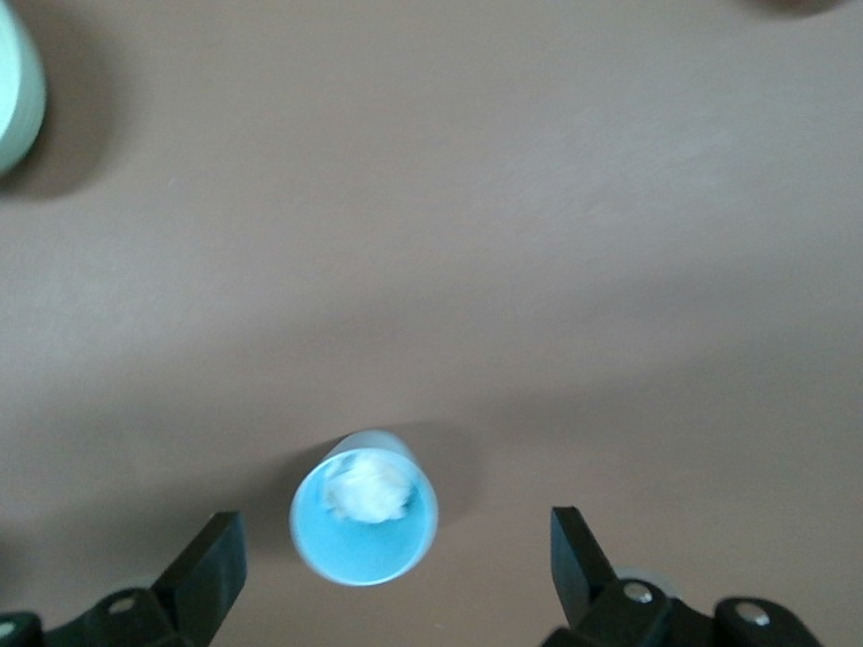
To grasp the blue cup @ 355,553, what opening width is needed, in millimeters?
84 millimeters

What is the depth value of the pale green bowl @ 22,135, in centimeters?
32.1 centimeters

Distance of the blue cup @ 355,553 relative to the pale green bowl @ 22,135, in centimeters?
33.1 centimeters

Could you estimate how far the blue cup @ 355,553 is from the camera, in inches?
12.5 inches

